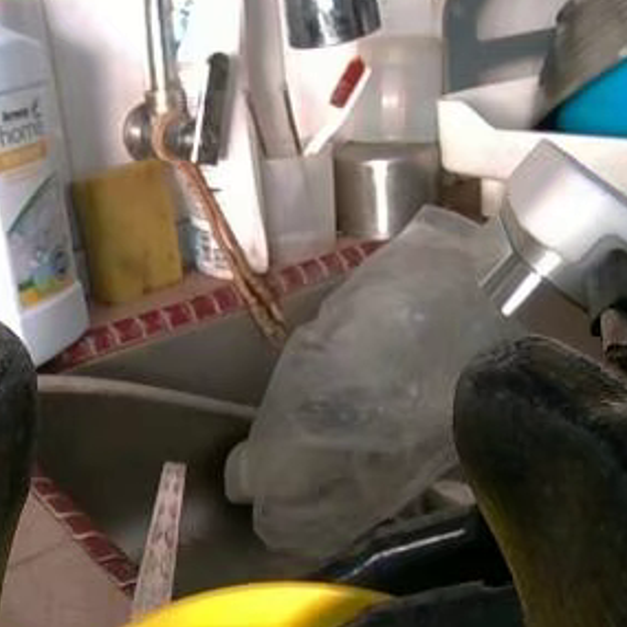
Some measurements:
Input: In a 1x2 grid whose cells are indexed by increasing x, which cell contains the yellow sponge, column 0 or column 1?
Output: column 0
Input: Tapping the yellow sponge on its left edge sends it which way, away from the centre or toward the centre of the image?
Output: toward the centre
